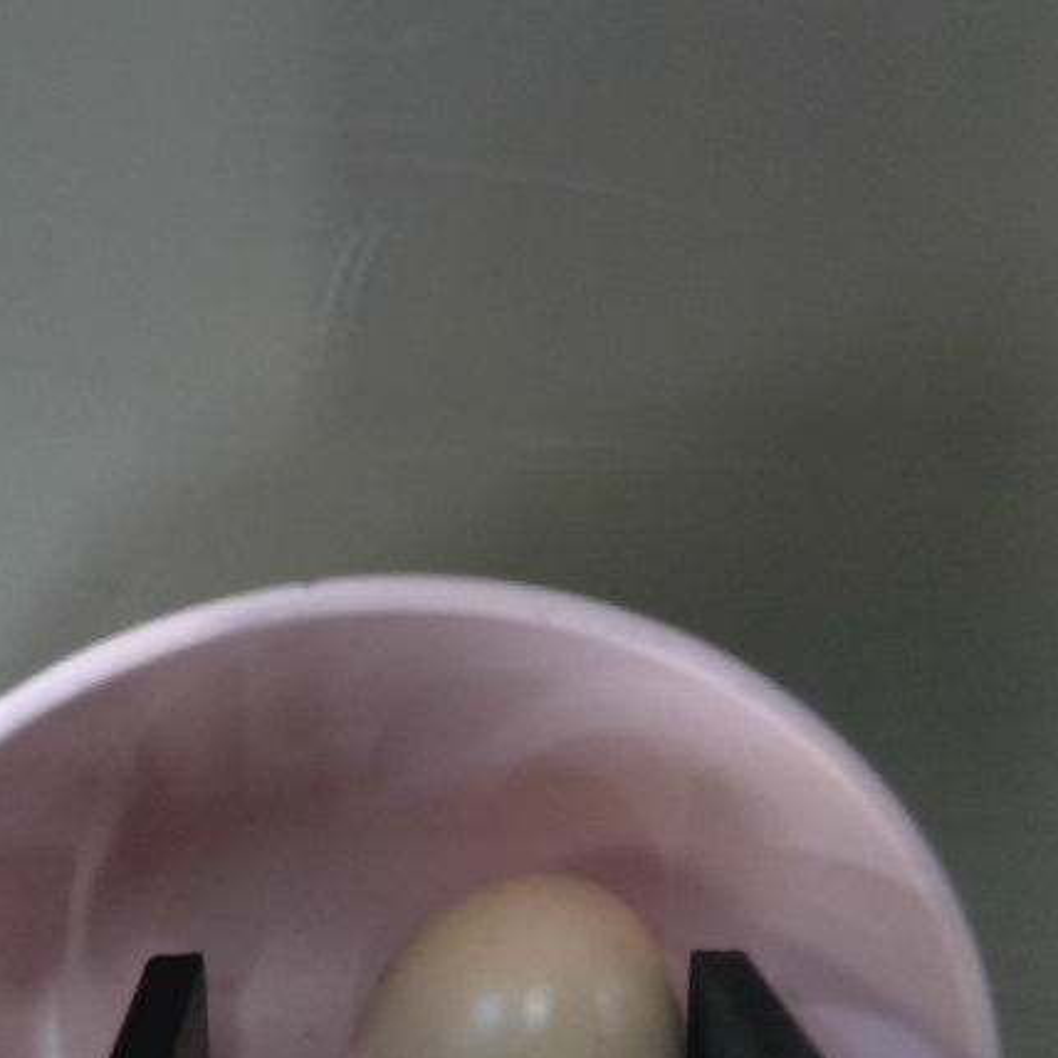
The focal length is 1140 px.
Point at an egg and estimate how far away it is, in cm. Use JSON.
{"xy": [515, 1056], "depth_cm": 13.5}
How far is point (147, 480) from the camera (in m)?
0.155
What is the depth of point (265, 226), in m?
0.152
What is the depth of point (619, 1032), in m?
0.137
